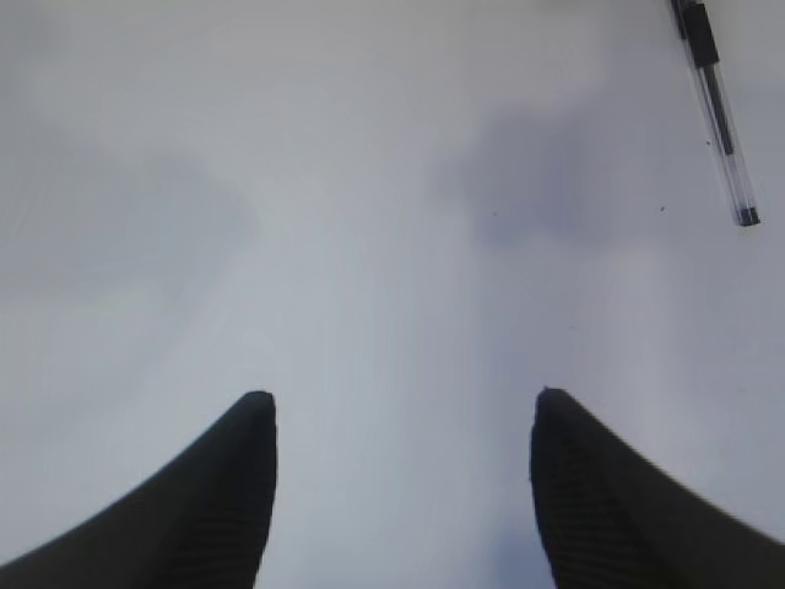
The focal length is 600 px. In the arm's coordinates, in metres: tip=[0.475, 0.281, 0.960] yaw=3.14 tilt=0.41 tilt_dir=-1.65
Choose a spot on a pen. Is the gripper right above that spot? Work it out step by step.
Pen: at (693, 23)
Spot straight below the gripper: (387, 353)
Error right in the picture: about 0.151 m
Error up in the picture: about 0.165 m
Picture right, in the arm's axes = (cos(yaw), sin(yaw)) = (cos(3.14), sin(3.14)) = (-1.000, 0.002)
Picture up, in the arm's axes = (-sin(yaw), cos(yaw)) = (-0.002, -1.000)
Move = error right * picture right + error up * picture up = 0.151 * (-1.000, 0.002) + 0.165 * (-0.002, -1.000) = (-0.151, -0.165) m
Goal = tip + move = (0.475, 0.281) + (-0.151, -0.165) = (0.324, 0.116) m
Distance to move = sqrt((-0.151)^2 + (-0.165)^2) = 0.224 m
Lined up (within 0.02 m)? 0.224 >= 0.02, so no
